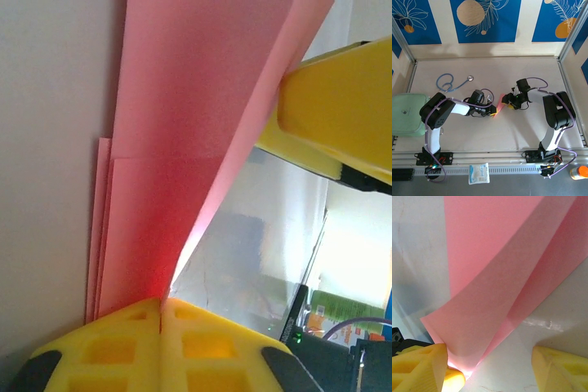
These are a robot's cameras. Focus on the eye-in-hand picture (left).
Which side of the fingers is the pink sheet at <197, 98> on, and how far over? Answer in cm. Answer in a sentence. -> With respect to the gripper tips, the lateral displacement of the pink sheet at <197, 98> is 0.9cm to the right.
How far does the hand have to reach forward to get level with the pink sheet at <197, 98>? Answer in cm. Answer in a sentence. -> Projected onto the approach axis, the distance from the fingertips to the pink sheet at <197, 98> comes to 1.2cm.
